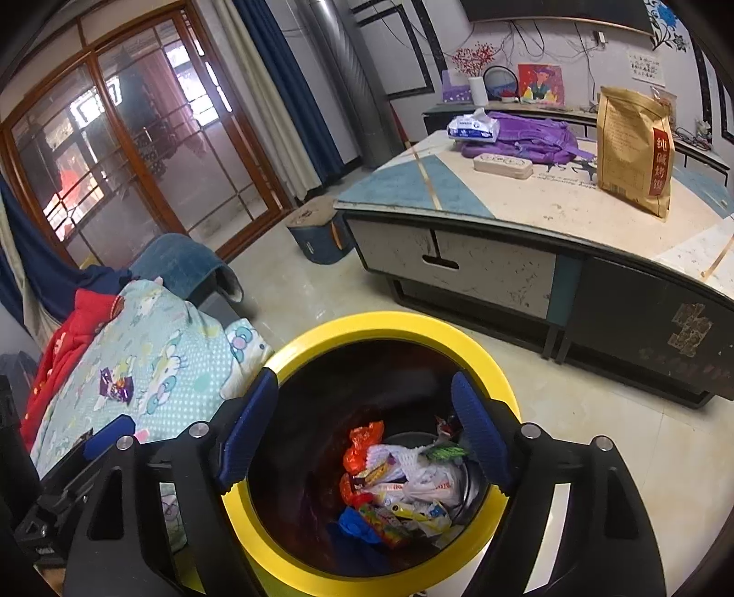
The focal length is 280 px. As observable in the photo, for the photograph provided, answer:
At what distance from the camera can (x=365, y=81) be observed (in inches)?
64.61

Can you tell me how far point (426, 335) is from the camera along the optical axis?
0.837 ft

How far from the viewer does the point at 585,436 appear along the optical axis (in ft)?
1.538

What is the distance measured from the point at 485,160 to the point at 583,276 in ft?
1.278

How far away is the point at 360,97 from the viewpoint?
1.715 meters

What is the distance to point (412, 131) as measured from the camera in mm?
2069

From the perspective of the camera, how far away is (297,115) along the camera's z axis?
1.665 meters

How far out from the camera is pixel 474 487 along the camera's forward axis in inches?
10.35

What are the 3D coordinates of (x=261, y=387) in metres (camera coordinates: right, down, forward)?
(-0.039, 0.032, 0.097)

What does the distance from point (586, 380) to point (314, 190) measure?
211.7cm

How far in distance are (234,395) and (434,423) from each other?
267 millimetres

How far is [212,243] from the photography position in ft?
6.220

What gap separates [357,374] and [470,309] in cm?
58.1

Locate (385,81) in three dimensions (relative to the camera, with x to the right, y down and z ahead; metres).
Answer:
(0.171, -1.780, 1.774)

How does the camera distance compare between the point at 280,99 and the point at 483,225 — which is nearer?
the point at 483,225

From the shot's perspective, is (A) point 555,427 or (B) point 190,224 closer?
(A) point 555,427

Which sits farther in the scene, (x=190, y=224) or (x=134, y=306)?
(x=190, y=224)
